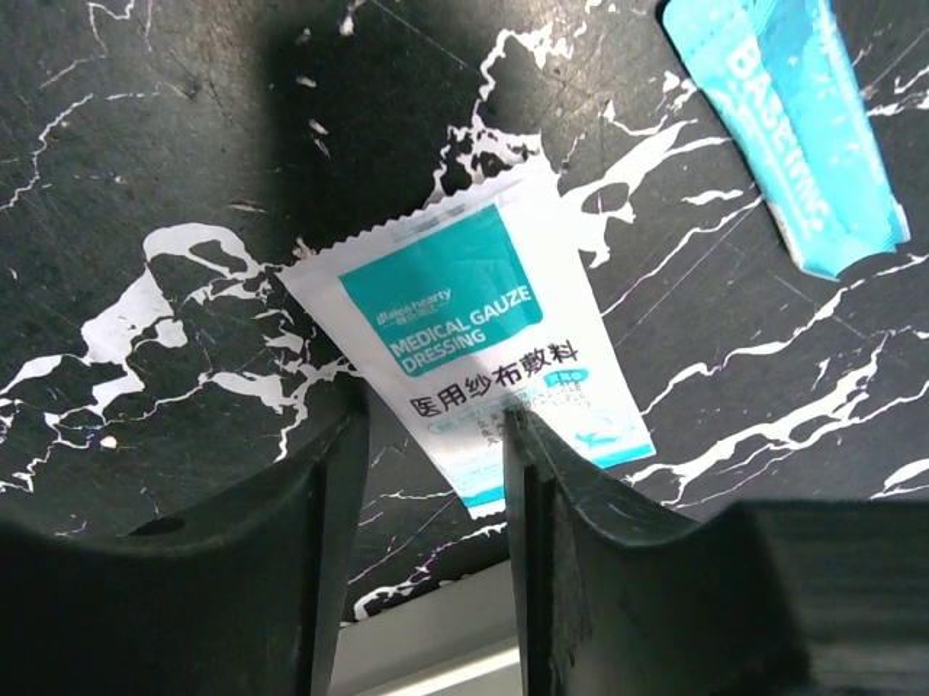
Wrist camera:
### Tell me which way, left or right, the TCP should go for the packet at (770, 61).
right

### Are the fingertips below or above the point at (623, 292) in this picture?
below

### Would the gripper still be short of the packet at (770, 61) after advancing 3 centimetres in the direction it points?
no

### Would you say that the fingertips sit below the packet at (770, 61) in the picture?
yes

